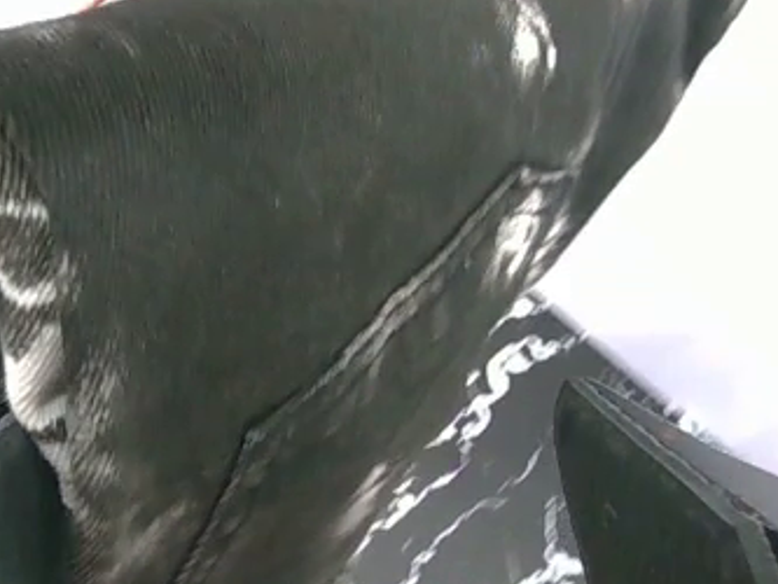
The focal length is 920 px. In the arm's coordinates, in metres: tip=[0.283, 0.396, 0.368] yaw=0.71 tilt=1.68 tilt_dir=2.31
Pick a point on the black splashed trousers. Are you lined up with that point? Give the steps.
Black splashed trousers: pixel (318, 181)
Where the gripper would land if lowered straight down: (316, 402)
Error right in the image ~ -0.010 m
Error up in the image ~ 0.004 m
Image right, in the arm's axes = (cos(yaw), sin(yaw)) = (cos(0.71), sin(0.71)) = (0.758, 0.652)
Image up, in the arm's axes = (-sin(yaw), cos(yaw)) = (-0.652, 0.758)
Move = error right * image right + error up * image up = -0.010 * (0.758, 0.652) + 0.004 * (-0.652, 0.758) = (-0.010, -0.003) m
Target = tip + move = (0.283, 0.396) + (-0.010, -0.003) = (0.273, 0.393) m
Distance to move = sqrt((-0.010)**2 + (-0.003)**2) = 0.010 m
Lined up (within 0.02 m)? 0.010 < 0.02, so yes
